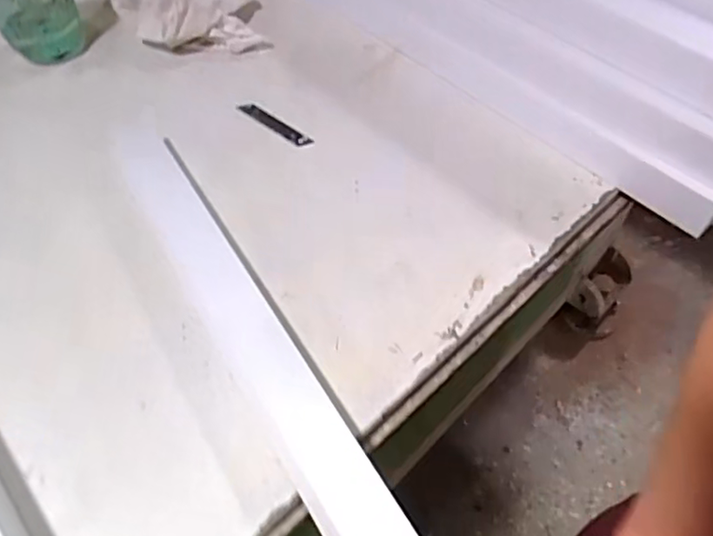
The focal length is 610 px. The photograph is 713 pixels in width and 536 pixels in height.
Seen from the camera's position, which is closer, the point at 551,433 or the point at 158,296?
the point at 158,296

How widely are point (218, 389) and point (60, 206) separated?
26.5cm

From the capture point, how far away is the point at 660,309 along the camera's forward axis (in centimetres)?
140.9

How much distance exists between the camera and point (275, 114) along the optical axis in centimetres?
67.2

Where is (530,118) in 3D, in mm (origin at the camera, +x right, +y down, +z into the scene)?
(177, -152, 619)

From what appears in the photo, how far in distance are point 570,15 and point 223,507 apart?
0.52 m

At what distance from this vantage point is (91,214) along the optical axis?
583 millimetres

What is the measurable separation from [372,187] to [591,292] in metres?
0.90

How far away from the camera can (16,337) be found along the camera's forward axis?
0.52 m

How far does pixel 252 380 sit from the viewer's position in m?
0.48

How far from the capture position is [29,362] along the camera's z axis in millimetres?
506

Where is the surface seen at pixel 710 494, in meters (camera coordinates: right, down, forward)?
(0.191, 0.122, 0.328)

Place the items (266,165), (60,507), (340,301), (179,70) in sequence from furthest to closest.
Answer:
(179,70)
(266,165)
(340,301)
(60,507)

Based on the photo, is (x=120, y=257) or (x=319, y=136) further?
(x=319, y=136)

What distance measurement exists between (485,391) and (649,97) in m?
0.91

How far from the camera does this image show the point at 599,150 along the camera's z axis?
22.85 inches

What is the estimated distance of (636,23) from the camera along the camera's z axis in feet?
1.75

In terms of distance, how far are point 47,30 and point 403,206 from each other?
48.7 cm

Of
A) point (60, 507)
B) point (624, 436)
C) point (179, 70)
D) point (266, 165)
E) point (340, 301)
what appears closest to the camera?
point (60, 507)

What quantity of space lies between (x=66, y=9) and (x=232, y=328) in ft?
1.60

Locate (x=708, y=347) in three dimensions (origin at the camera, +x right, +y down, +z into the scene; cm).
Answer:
(20.8, 4.7, 35.9)

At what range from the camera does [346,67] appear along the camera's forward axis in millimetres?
706

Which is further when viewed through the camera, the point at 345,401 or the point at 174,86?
the point at 174,86
